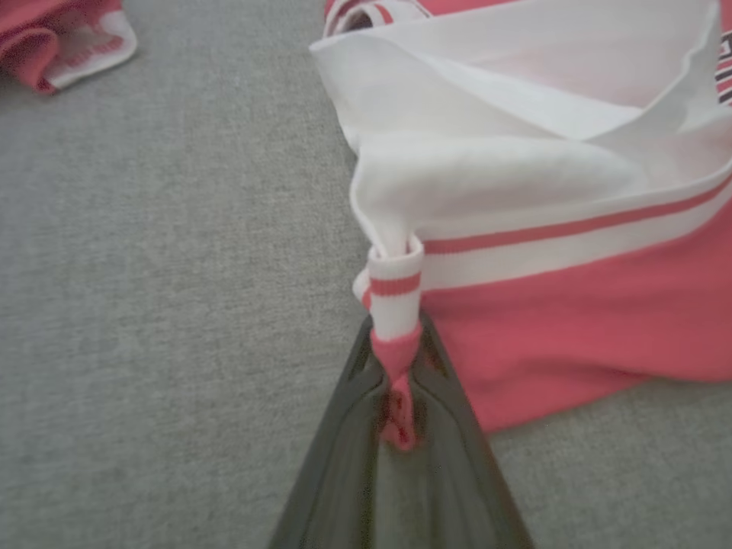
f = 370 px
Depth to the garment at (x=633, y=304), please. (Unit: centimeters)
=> ~9.7 cm
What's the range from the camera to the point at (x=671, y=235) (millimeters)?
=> ~102 mm
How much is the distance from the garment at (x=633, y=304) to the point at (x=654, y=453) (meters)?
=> ~0.040 m
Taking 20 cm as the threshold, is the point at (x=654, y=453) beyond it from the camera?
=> no
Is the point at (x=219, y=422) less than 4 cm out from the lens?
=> no
